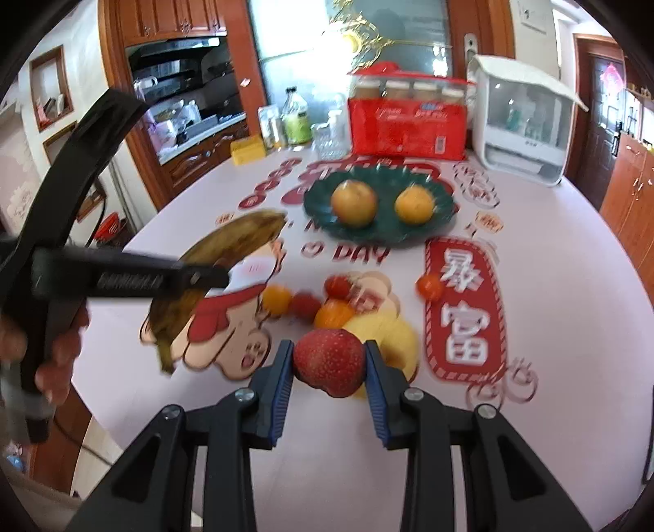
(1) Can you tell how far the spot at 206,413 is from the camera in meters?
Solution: 0.069 m
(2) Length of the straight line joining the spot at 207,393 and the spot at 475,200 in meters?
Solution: 0.495 m
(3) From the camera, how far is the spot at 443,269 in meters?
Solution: 0.280 m
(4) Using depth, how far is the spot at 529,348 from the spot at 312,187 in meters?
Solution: 0.397 m
